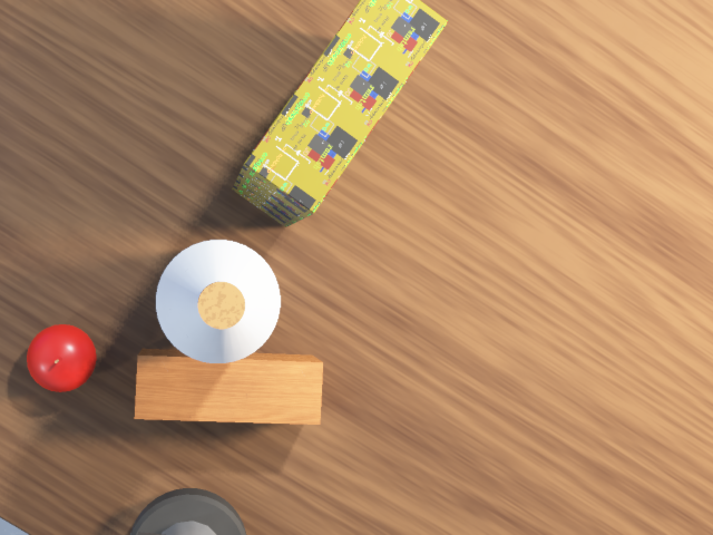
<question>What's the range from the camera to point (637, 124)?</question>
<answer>approx. 98.3 cm</answer>
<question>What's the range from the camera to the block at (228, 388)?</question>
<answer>approx. 83.8 cm</answer>
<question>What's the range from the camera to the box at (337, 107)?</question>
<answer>approx. 71.2 cm</answer>
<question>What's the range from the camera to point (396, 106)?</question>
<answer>approx. 94.2 cm</answer>
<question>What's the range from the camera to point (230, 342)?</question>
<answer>approx. 65.3 cm</answer>
